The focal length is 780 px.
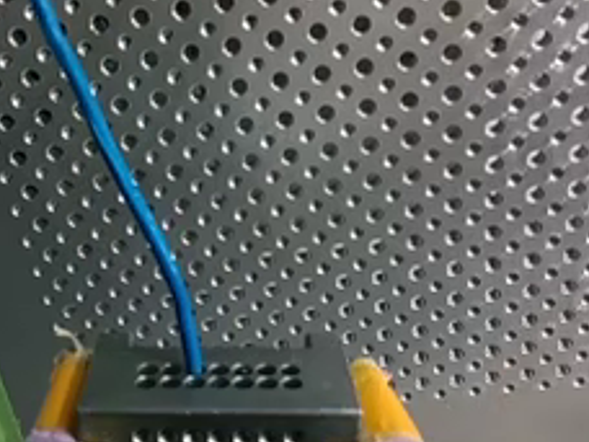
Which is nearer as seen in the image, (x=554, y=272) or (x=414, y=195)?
(x=414, y=195)

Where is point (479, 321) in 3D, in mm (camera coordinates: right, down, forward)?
(105, 58, 456)

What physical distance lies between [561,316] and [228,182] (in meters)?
0.206

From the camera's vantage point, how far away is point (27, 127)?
1.275 ft

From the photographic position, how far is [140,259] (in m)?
0.434

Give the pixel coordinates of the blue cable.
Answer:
[109,153]

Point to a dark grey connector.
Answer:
[215, 414]

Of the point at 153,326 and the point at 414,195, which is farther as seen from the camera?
the point at 153,326

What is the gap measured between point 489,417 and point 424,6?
259mm

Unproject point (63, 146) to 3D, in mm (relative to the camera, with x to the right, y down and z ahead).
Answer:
(-119, -39, 395)

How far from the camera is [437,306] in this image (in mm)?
450

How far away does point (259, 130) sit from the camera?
15.54 inches

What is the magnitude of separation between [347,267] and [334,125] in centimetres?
8.5

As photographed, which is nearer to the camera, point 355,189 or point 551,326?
point 355,189

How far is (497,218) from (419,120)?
0.235ft

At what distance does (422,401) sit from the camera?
0.486 meters

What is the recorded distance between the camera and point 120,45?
373 mm

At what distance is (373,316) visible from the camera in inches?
17.84

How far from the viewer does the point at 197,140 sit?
0.396 metres
